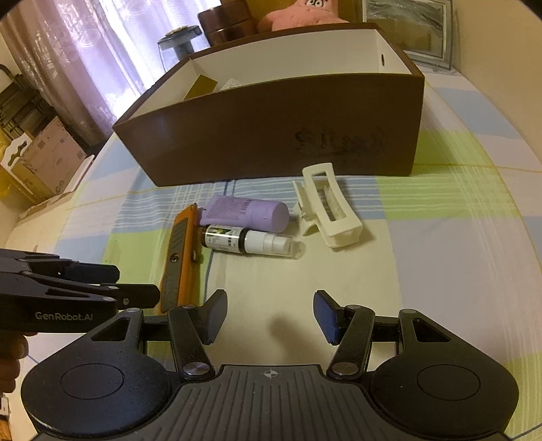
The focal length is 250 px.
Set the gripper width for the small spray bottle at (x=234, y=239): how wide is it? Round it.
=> 0.02 m
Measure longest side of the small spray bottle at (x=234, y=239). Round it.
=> 0.09 m
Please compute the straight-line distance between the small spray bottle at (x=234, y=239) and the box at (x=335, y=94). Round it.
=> 0.16 m
